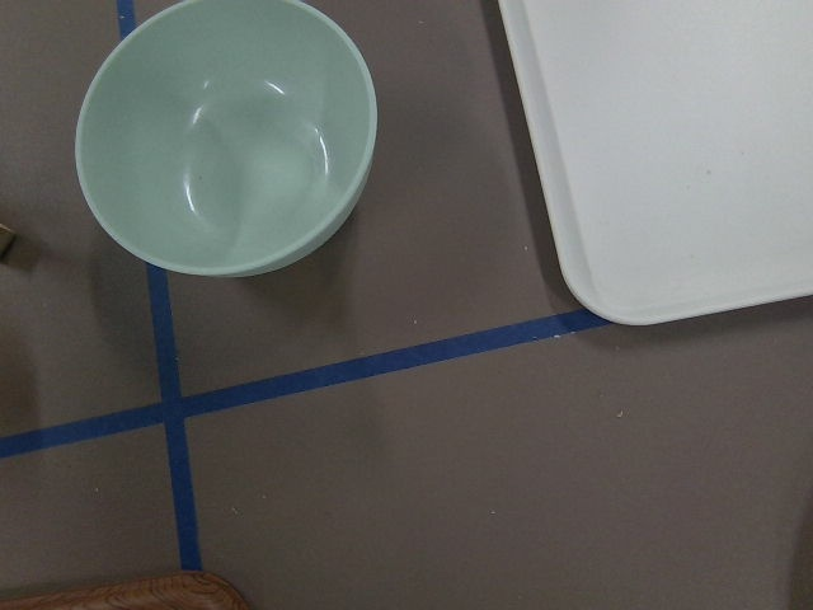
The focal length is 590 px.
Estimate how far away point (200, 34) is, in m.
0.279
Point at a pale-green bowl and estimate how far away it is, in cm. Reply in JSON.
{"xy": [226, 126], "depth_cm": 30.5}
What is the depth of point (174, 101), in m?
0.293
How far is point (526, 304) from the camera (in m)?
0.285
